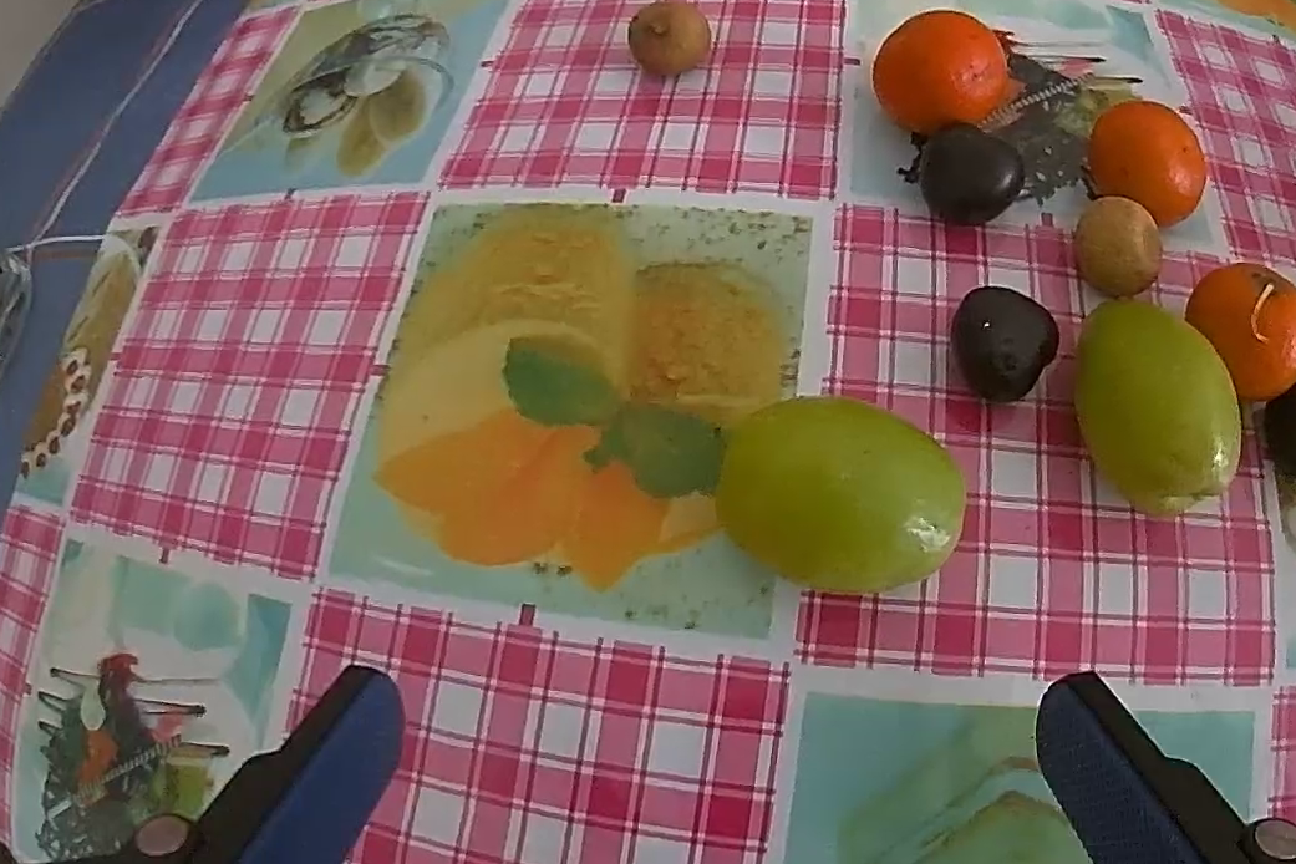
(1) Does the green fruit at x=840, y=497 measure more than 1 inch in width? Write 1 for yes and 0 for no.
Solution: 1
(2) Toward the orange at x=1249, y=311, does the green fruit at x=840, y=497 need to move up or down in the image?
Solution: up
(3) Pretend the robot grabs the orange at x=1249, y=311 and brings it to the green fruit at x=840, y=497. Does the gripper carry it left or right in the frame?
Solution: left
